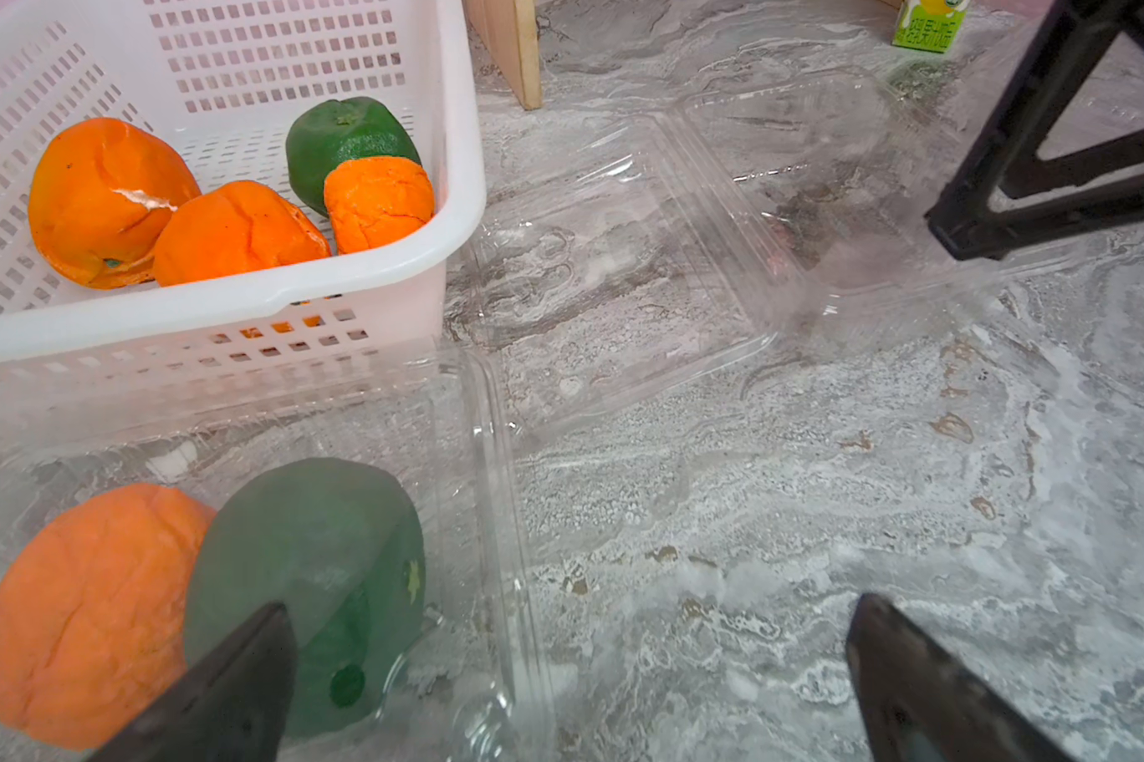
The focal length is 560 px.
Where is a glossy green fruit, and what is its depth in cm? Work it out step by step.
Position in the image: (346, 138)
Edges: (290, 177), (396, 118)
Size in pixels = √((396 − 290)² + (177 − 118)²) = 121 px
Real size ≈ 6.7 cm
Depth = focal length × real size / size in pixels = 560 × 6.7 / 121 = 31.0 cm
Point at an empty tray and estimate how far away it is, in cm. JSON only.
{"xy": [627, 263], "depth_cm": 32.2}
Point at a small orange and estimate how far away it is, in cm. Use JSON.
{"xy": [379, 204], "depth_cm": 26.3}
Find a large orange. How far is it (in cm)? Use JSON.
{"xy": [103, 204], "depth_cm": 27.3}
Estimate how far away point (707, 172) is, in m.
0.377
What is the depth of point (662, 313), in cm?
29.4
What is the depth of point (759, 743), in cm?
17.3
